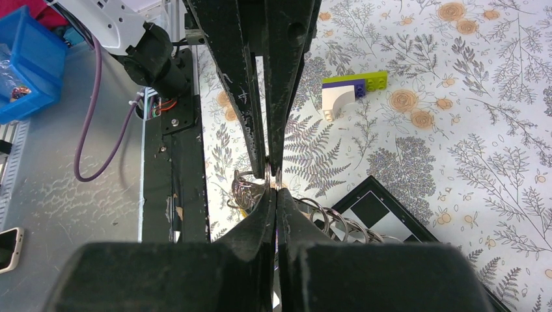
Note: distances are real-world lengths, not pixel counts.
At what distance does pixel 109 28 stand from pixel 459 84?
1.663 ft

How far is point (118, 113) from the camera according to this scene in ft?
1.961

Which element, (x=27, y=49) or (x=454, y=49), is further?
(x=27, y=49)

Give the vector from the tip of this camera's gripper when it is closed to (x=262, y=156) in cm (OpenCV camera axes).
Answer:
(-0.8, -1.9, 0.3)

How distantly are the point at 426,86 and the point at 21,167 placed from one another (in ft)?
2.751

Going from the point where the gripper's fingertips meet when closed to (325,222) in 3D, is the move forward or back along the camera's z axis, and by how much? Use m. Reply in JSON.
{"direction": "forward", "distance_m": 0.207}

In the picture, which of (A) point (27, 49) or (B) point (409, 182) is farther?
(A) point (27, 49)

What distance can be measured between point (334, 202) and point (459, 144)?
0.184 meters

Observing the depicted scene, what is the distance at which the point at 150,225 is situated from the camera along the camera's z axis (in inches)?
18.38

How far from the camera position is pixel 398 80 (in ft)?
1.430

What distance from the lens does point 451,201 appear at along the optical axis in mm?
353

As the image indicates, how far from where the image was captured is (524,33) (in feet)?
1.330

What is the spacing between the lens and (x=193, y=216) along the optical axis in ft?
1.483

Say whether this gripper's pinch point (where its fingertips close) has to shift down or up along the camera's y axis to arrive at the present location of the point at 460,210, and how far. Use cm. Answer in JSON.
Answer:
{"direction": "down", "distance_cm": 4.6}

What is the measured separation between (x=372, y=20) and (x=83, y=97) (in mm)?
654

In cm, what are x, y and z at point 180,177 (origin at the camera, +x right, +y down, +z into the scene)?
(-17.0, 3.2, 48.8)

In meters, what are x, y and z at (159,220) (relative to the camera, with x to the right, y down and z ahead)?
(-0.198, 0.102, 0.465)

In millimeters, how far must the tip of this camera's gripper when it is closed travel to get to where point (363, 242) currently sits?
241

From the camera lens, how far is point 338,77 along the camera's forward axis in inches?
17.09

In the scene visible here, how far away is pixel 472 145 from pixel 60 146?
2.556 ft

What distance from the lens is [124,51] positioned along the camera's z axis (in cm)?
41.6

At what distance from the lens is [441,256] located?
0.033 m

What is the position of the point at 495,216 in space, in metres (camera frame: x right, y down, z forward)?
(0.259, 0.069, 0.333)

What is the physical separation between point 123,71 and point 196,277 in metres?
0.743

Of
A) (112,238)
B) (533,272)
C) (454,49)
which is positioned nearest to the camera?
(533,272)

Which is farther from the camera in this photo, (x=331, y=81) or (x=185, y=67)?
(x=185, y=67)

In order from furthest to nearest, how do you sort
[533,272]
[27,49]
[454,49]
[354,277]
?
[27,49]
[454,49]
[533,272]
[354,277]
